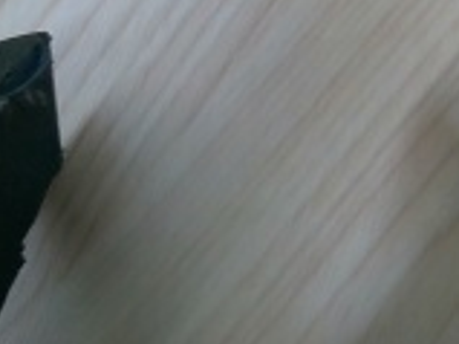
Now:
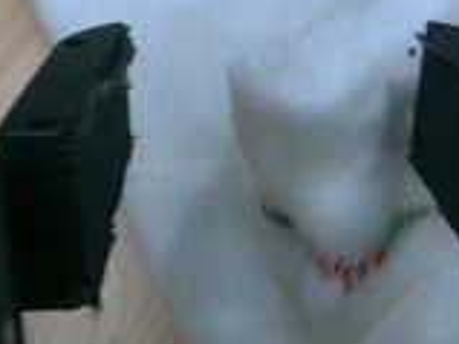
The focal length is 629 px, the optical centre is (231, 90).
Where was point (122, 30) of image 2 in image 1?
on the gripper
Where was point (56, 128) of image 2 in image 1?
on the gripper
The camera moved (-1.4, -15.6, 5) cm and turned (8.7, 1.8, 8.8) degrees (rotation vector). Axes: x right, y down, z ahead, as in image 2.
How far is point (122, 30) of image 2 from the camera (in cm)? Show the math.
In image 1: it moves with the camera, so can't triangulate
Depth by eye ~ 10.2 cm
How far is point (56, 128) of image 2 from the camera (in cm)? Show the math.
In image 1: it moves with the camera, so can't triangulate
Depth by eye ~ 7.5 cm
